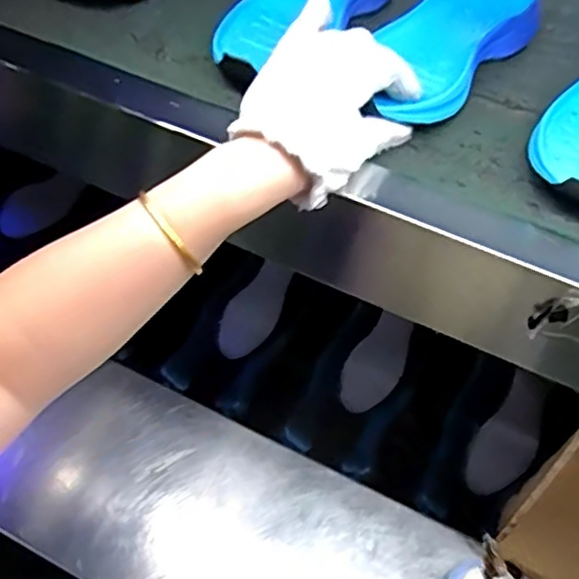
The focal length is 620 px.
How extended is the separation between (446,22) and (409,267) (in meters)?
0.310

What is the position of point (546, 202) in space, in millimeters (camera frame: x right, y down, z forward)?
(180, -60, 435)

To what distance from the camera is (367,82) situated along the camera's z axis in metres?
0.427

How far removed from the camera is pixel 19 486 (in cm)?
72.6

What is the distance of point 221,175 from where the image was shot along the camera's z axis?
39.6 cm

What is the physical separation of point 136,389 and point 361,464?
0.307 m

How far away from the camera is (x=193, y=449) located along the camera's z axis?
0.758 meters

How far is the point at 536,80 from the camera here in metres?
0.533

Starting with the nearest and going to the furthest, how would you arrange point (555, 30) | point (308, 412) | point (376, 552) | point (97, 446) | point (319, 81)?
1. point (319, 81)
2. point (555, 30)
3. point (376, 552)
4. point (97, 446)
5. point (308, 412)

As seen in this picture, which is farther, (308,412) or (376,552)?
(308,412)

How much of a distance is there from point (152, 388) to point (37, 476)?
6.61 inches

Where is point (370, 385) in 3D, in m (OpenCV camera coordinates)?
(0.113, 0.135, 0.855)

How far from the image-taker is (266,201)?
39.9 cm

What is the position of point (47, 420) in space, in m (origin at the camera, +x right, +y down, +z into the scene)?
(-0.296, 0.162, 0.770)

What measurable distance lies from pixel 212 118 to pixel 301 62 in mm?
87

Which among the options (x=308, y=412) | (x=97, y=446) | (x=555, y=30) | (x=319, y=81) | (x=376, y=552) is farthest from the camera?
(x=308, y=412)

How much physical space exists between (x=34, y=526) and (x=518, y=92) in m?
0.670

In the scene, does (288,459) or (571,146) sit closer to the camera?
(571,146)

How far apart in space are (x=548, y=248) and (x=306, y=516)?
0.445 meters

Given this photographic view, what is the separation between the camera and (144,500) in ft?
2.359

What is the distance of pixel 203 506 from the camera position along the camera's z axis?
0.714m

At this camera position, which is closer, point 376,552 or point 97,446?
point 376,552

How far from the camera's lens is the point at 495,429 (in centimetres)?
79.7
